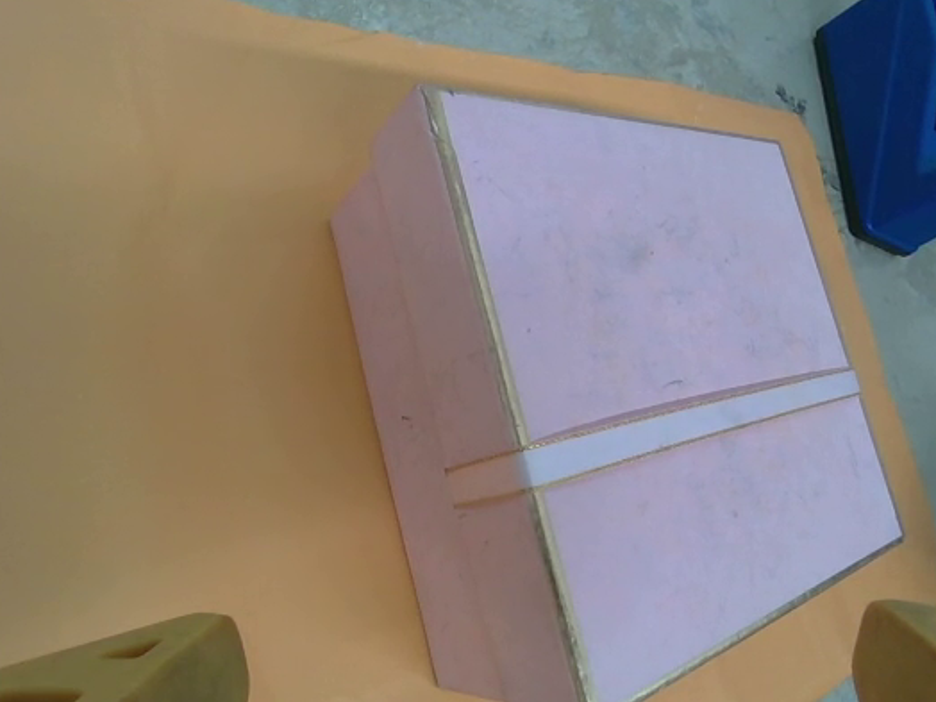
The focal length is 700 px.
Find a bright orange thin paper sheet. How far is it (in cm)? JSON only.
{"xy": [177, 459], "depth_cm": 17.3}
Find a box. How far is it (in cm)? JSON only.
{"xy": [635, 467], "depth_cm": 16.8}
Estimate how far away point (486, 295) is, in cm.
15.5
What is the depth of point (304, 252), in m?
0.208
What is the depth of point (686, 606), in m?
0.166
